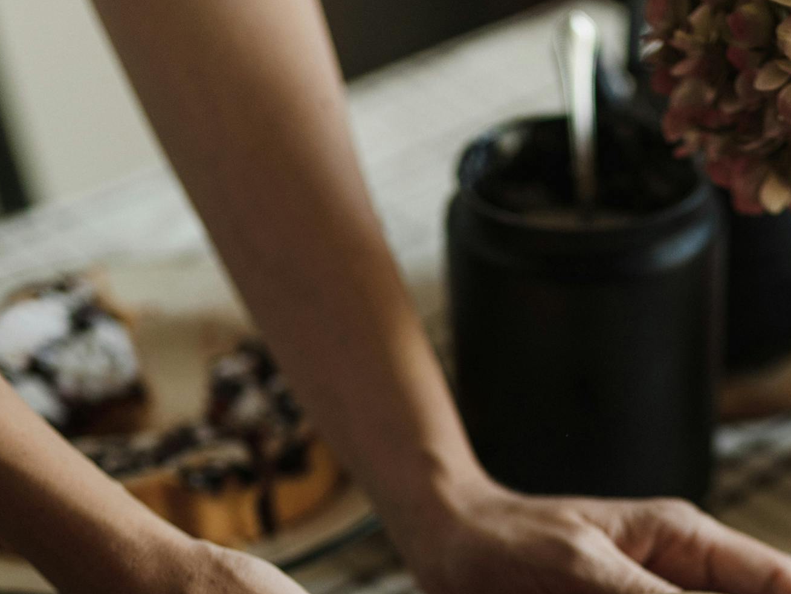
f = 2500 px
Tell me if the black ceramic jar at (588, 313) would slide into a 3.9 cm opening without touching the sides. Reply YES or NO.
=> NO
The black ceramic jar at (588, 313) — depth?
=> 80.0 cm
